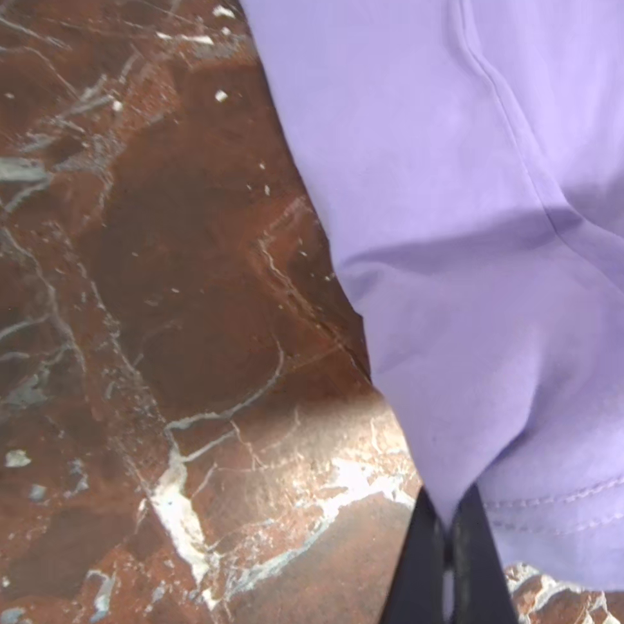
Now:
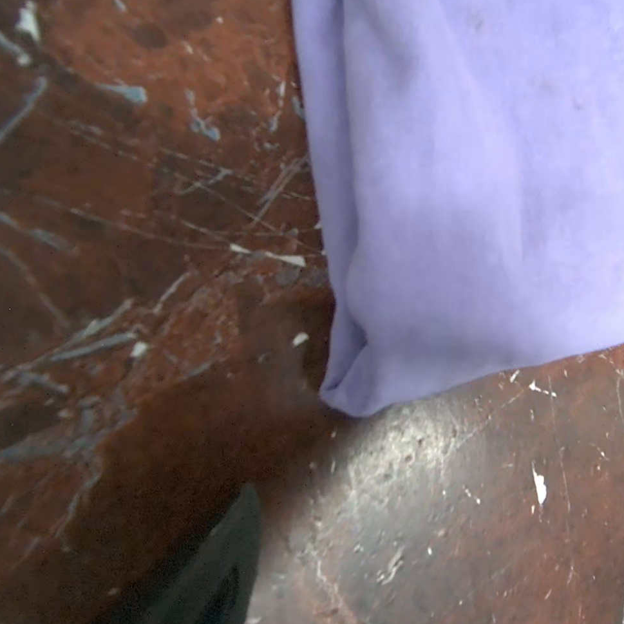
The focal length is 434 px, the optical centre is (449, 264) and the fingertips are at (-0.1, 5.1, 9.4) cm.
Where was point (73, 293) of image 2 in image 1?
[74, 73]
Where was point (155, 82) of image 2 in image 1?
out of view
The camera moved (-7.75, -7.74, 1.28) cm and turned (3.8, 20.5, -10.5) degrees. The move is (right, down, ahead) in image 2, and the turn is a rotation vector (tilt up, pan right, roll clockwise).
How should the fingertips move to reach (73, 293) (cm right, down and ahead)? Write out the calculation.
Match in image 1: (74, 73)
Lens distortion: small
Corrected for the turn = (74, 73) rotated by (-3.8, -20.5, 10.5) degrees = (-236, -95)
Disparity in y = -95 − 293 = -388 px
Pixels from centre = -95 − 264 = -359 px
Depth = (focal length × move down − pixels from centre × move ahead) / disparity = (434 × (-7.74) − (-359) × 1.28) / (-388) = (-3359.16 − (-459.52)) / (-388) = -2899.64 / (-388) = 7.5 cm
Right of the camera = (x − centre x) × depth / focal length = (73 − 449) × 7.5 / 434 = -6.5 cm
Down from the camera = (y − centre y) × depth / focal length = (293 − 264) × 7.5 / 434 = 0.5 cm
Offset = (right, down, depth) − fingertips = (-6.5, 0.5, 7.5) − (-0.1, 5.1, 9.4) = (-6.4, -4.6, -1.9) cm
Would closing now pinch that exact spot? no
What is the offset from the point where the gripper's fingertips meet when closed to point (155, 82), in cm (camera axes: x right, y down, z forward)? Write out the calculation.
Match in image 1: out of view, so can't triangulate
Estimated depth ≈ 8.4 cm
Right of the camera ≈ -5.7 cm
Down from the camera ≈ -3.3 cm
Offset = (right, down, depth) − fingertips = (-5.7, -3.3, 8.4) − (-0.1, 5.1, 9.4) = (-5.6, -8.4, -1.0) cm
Would closing now pinch that exact spot? no
